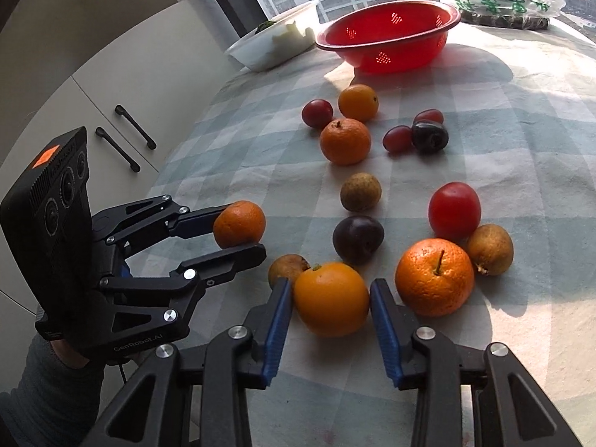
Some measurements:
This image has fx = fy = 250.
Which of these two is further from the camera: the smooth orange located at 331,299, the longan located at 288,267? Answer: the longan
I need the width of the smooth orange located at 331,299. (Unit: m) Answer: 0.035 m
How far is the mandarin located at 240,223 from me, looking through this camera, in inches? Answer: 5.9 in
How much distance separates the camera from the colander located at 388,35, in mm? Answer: 316 mm
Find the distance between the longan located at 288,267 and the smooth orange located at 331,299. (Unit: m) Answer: 0.042 m
